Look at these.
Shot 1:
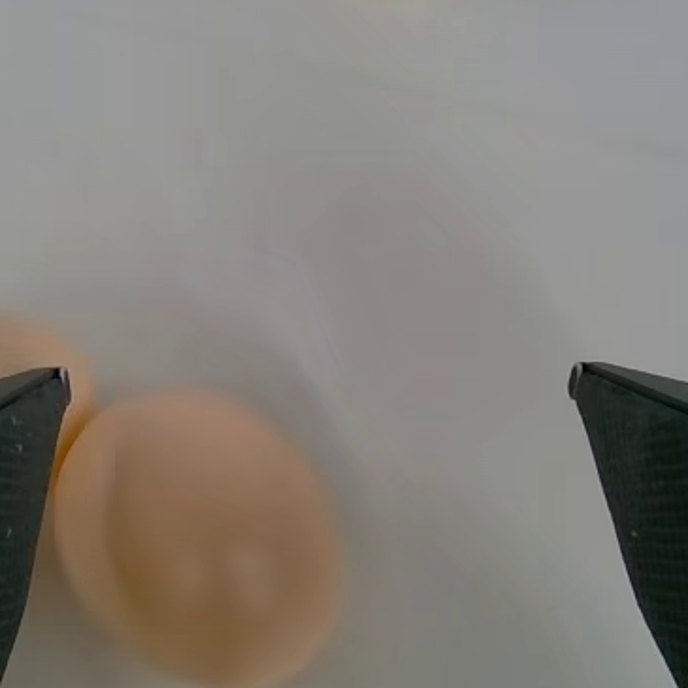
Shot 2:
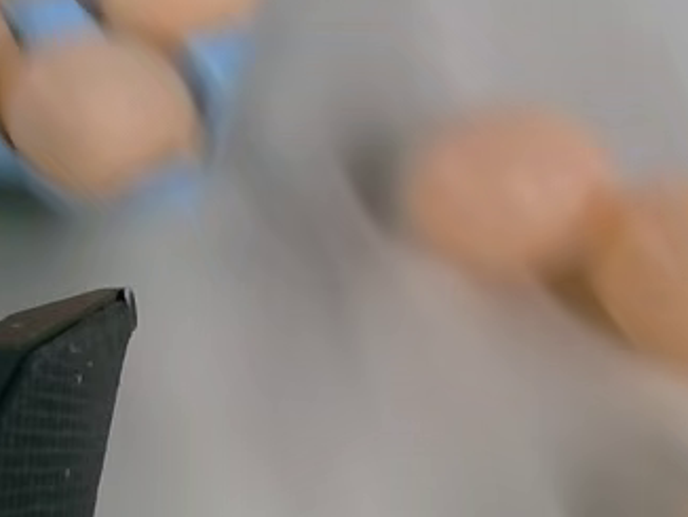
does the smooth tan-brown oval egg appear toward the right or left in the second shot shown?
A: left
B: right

A

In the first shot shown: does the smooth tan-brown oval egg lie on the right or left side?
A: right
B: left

B

